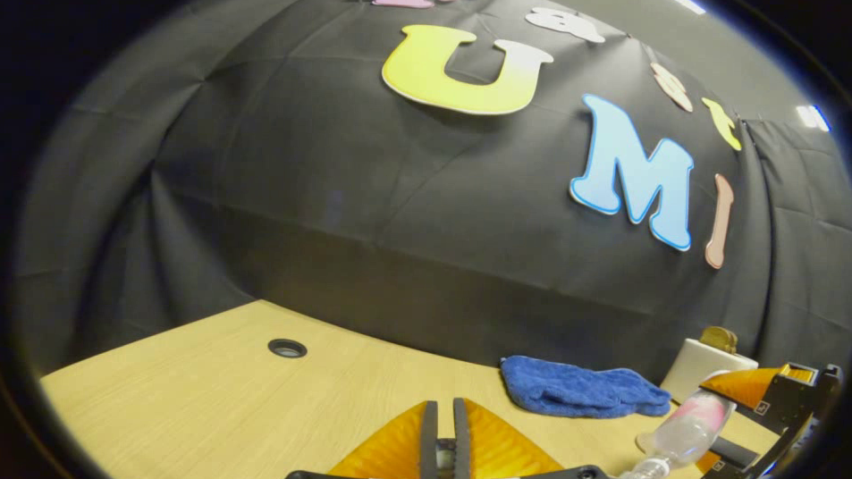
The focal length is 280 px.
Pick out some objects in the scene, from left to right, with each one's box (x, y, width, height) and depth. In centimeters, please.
- blue towel: [502, 356, 169, 62]; 38.1 cm
- blue letter M: [569, 95, 125, 156]; 45.4 cm

